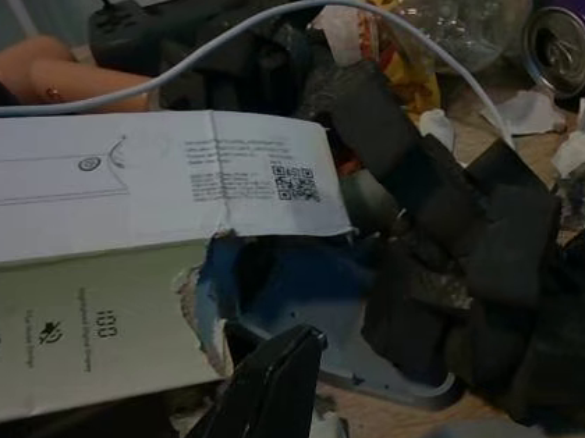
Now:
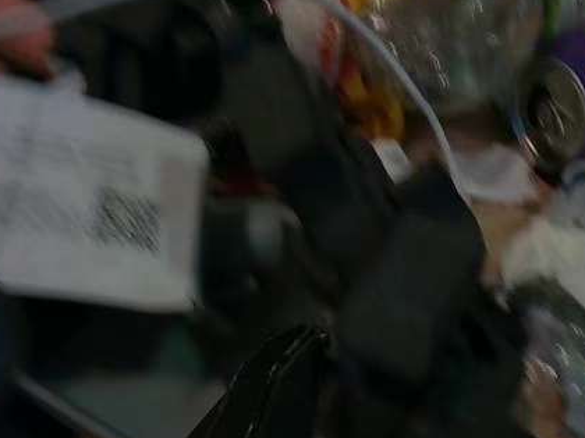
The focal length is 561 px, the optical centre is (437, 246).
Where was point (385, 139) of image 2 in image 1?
[430, 111]
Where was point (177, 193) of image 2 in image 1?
[314, 164]
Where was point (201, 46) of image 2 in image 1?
[284, 63]
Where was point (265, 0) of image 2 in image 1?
[318, 17]
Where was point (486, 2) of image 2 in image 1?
out of view
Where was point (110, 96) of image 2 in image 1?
hidden
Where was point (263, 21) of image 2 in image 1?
[320, 34]
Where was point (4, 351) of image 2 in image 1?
[231, 297]
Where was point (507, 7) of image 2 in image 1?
out of view
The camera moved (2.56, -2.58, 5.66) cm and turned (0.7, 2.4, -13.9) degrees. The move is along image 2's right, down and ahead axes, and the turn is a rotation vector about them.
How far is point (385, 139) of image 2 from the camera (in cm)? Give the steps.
In image 1: (430, 111)
Lens distortion: small
Corrected for the turn = (430, 111) rotated by (-0.7, -2.4, 13.9) degrees = (439, 118)
Disparity in x = 439 − 385 = 54 px
Pixels from centre = 439 − 437 = 2 px
Depth = (focal length × move right − pixels from centre × move ahead) ÷ disparity = (561 × 2.56 − 2 × 5.66) ÷ 54 = (1436.16 − 11.32) ÷ 54 = 1424.84 ÷ 54 = 26.4 cm
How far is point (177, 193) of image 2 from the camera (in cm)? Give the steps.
In image 1: (314, 164)
Lens distortion: small
Corrected for the turn = (314, 164) rotated by (-0.7, -2.4, 13.9) degrees = (312, 140)
Disparity in x = 312 − 177 = 135 px
Pixels from centre = 312 − 437 = -125 px
Depth = (focal length × move right − pixels from centre × move ahead) ÷ disparity = (561 × 2.56 − (-125) × 5.66) ÷ 135 = (1436.16 − (-707.5)) ÷ 135 = 2143.66 ÷ 135 = 15.9 cm
